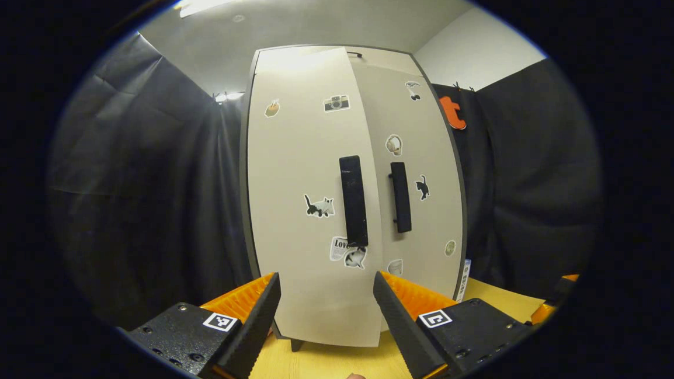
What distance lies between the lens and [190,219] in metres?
0.446

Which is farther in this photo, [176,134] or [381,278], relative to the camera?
[176,134]

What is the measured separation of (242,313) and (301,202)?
0.438 ft

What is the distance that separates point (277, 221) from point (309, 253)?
0.053 meters

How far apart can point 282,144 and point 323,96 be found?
0.081 metres

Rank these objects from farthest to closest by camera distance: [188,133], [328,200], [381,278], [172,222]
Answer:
[188,133]
[172,222]
[328,200]
[381,278]

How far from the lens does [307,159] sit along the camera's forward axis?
190mm

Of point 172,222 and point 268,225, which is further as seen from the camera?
point 172,222

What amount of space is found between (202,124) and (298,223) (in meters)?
0.658

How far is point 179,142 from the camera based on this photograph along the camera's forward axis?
423 mm

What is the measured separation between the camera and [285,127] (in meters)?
0.199

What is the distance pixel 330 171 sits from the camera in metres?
0.184

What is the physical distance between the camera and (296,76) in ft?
0.665

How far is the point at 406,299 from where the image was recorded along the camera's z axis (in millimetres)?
94

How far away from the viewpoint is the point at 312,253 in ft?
0.596

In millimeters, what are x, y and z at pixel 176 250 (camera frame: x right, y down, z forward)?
(-462, 200, 360)

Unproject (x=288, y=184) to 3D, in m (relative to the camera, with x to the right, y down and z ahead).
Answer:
(-0.051, -0.006, 0.193)

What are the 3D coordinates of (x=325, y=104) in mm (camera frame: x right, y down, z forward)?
(-12, -109, 191)

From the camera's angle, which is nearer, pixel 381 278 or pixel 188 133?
pixel 381 278

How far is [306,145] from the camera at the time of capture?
192mm

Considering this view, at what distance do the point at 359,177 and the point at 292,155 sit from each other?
77mm

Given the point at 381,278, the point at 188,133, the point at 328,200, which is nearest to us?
the point at 381,278

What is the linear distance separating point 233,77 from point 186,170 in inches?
23.46
